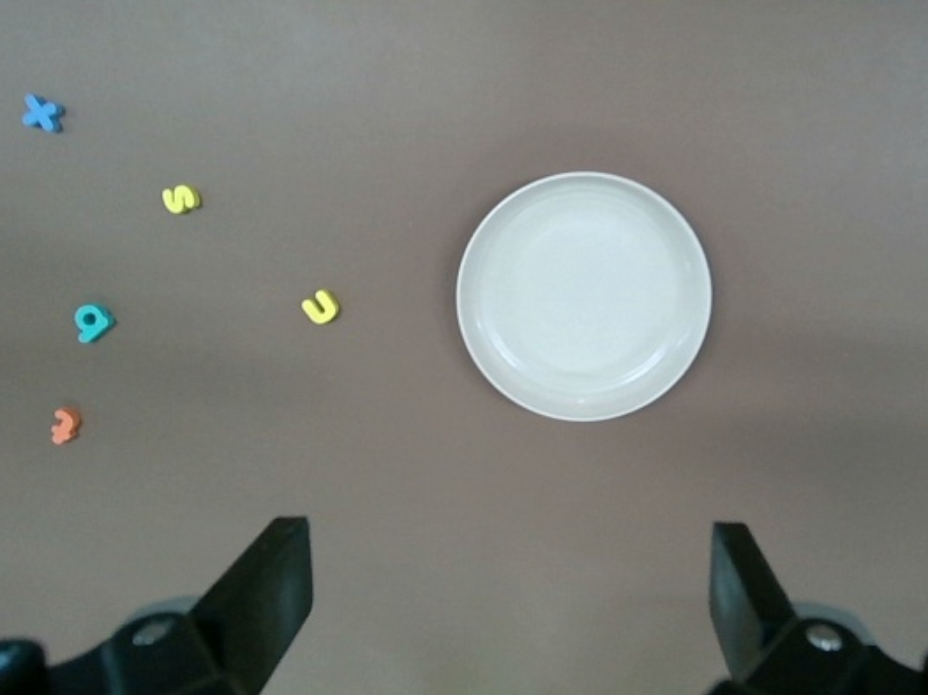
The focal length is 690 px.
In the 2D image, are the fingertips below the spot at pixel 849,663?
No.
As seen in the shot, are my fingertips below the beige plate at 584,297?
Yes.
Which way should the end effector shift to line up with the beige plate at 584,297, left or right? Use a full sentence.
The side of the gripper that the beige plate at 584,297 is on is the right.
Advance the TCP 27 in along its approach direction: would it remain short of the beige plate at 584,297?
No.
